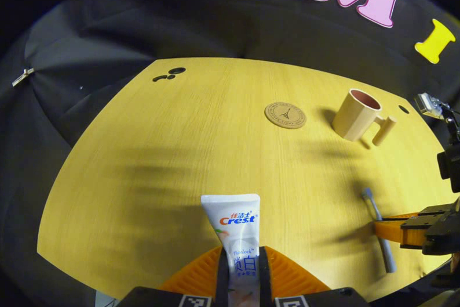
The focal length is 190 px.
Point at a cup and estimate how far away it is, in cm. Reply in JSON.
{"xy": [358, 114], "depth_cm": 30.4}
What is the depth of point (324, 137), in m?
0.360
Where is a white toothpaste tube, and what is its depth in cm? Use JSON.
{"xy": [240, 227], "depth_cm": 11.4}
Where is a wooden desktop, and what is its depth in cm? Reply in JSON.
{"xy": [165, 157], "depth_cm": 29.6}
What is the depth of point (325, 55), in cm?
49.3
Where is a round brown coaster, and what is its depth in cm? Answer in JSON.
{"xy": [284, 115], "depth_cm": 38.1}
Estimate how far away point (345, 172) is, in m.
0.312
